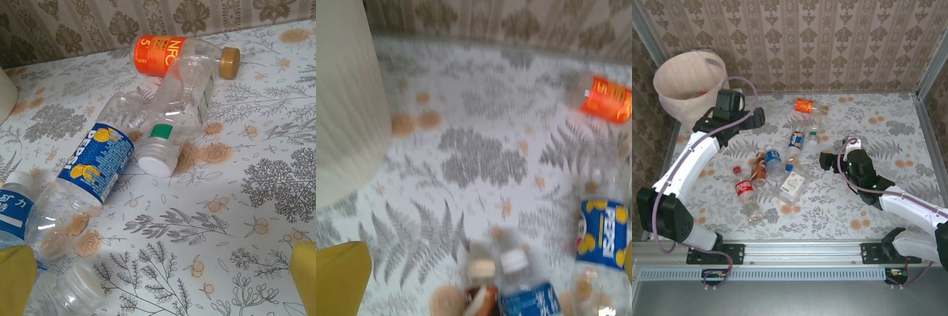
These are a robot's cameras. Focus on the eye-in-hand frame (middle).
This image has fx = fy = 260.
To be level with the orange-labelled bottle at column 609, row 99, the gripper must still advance thirty centimetres.
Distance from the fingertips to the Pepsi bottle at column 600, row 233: twenty-four centimetres.
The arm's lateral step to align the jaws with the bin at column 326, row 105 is eleven centimetres to the left.
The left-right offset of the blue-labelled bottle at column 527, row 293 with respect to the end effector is three centimetres to the right.
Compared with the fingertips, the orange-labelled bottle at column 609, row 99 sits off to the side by sixteen centimetres to the right.
